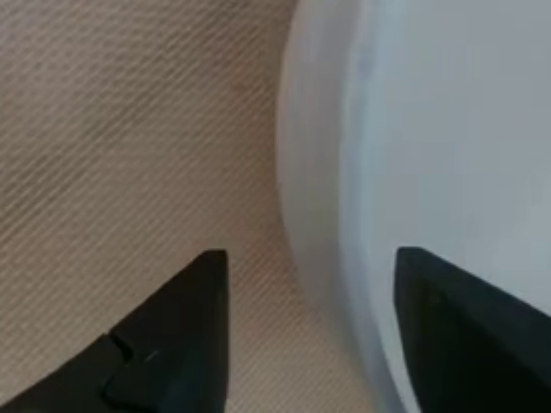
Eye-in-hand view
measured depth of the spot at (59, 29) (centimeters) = 12.3
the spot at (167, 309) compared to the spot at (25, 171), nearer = spot at (167, 309)
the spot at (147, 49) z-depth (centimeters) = 13.2
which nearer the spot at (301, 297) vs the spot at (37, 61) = spot at (37, 61)
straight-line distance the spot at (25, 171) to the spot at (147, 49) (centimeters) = 3.5
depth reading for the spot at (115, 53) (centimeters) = 12.9
